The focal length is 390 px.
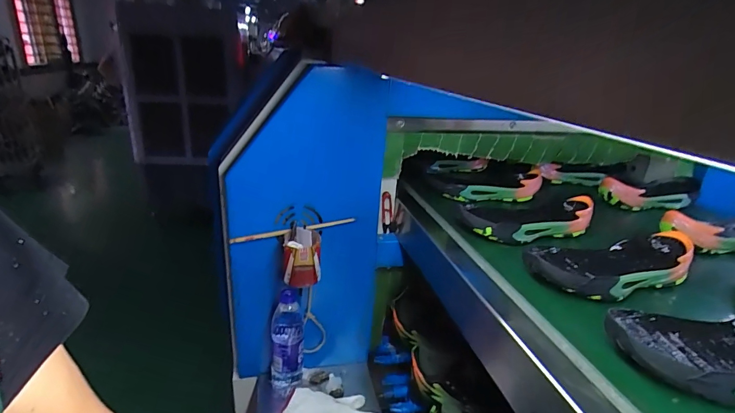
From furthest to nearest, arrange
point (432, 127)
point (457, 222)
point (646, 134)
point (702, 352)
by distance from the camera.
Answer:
point (646, 134) > point (432, 127) > point (457, 222) > point (702, 352)

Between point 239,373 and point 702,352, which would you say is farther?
point 239,373

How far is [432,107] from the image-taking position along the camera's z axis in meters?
0.685

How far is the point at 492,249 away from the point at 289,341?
418mm

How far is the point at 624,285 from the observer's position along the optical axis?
19.75 inches

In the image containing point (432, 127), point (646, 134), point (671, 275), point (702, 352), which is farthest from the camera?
point (646, 134)

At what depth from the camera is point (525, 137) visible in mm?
791

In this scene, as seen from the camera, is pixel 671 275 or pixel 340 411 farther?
pixel 340 411

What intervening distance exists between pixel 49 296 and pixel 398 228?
63.9cm

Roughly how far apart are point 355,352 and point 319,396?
0.300 metres

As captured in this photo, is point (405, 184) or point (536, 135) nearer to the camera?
point (536, 135)

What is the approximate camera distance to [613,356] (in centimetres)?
39.5

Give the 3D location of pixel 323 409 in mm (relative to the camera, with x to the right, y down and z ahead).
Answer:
(-81, 374, 727)

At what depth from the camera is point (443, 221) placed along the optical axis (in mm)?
706

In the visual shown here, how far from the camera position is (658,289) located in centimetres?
53.6

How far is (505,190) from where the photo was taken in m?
0.815

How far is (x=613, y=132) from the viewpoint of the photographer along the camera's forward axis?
0.841 metres

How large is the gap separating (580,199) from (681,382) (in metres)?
0.418

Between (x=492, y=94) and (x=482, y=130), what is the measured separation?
95 mm

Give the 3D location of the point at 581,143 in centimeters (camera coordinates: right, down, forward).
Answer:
(45.0, -13.2, 83.0)

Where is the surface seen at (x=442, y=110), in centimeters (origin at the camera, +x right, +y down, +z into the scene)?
(13.4, -17.1, 70.0)

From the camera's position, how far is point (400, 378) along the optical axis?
0.887 m

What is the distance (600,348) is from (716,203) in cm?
65.4
